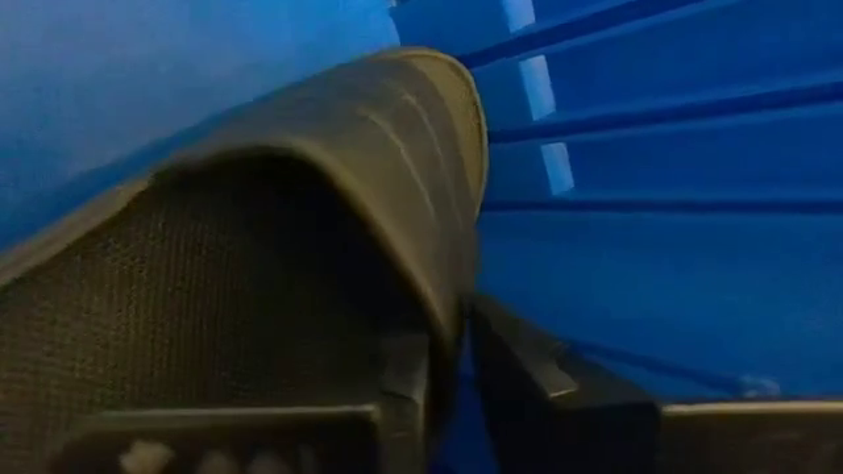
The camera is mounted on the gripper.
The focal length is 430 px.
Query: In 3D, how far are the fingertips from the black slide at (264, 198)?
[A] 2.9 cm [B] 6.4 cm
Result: B
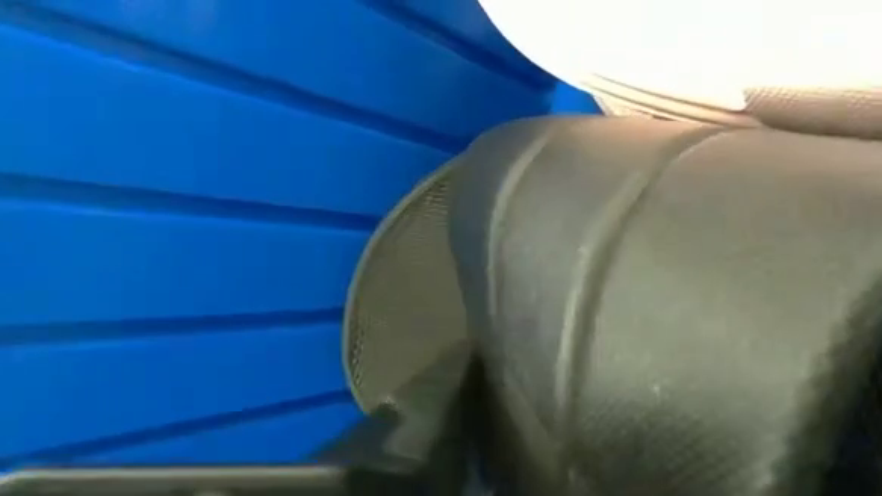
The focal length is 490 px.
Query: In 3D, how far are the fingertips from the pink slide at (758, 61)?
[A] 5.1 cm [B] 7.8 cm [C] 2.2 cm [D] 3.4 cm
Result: B
